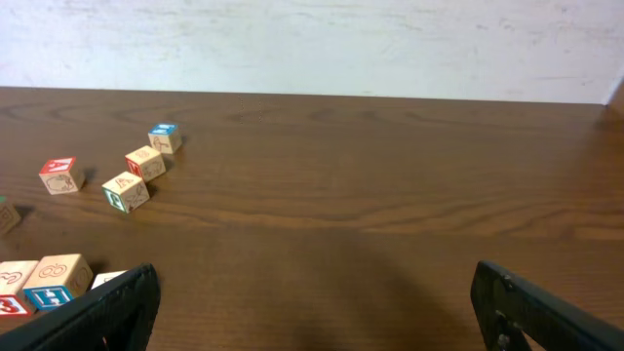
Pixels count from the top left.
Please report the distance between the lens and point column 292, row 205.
351 mm.
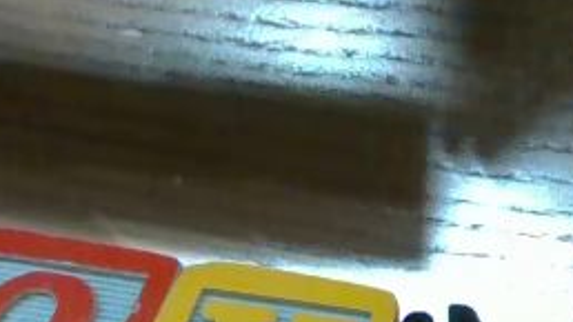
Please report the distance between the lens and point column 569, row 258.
113 mm.
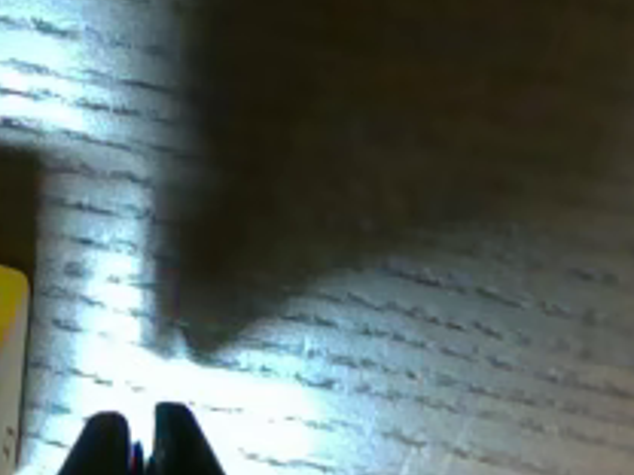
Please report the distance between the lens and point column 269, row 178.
96 mm.
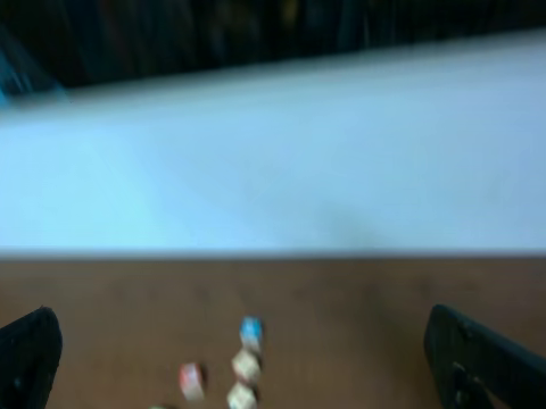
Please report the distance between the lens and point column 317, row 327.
664 mm.
